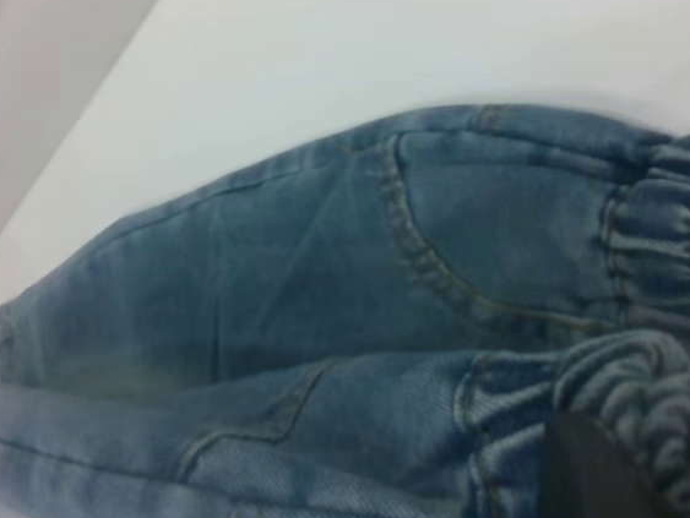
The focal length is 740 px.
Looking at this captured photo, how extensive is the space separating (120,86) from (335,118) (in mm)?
165

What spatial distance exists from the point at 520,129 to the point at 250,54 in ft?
0.45

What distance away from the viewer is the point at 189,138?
370 mm

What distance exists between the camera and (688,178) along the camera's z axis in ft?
0.73

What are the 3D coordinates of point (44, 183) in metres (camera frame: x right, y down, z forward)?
(-0.192, -0.049, 0.477)

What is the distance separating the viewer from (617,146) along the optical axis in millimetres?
236

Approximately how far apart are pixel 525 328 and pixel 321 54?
140 millimetres

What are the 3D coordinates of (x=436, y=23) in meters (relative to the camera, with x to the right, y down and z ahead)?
(0.033, -0.085, 0.270)

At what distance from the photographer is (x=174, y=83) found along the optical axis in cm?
37.8

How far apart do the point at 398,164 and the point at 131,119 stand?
0.602ft

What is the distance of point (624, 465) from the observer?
0.10m

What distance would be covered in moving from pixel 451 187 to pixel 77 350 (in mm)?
226

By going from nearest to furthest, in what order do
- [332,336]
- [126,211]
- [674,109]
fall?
[674,109] → [332,336] → [126,211]

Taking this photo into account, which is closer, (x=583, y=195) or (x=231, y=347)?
(x=583, y=195)

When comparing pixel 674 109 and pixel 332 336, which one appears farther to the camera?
pixel 332 336

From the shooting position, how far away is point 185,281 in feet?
1.12

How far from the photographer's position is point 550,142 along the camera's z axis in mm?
252

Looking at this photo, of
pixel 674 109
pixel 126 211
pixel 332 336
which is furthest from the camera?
pixel 126 211

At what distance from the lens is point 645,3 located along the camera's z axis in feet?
0.73

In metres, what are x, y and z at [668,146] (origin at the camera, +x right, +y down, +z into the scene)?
(0.095, -0.033, 0.225)

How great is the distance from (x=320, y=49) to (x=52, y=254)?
0.826ft

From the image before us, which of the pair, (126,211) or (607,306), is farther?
(126,211)

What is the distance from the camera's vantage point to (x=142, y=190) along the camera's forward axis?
0.40m
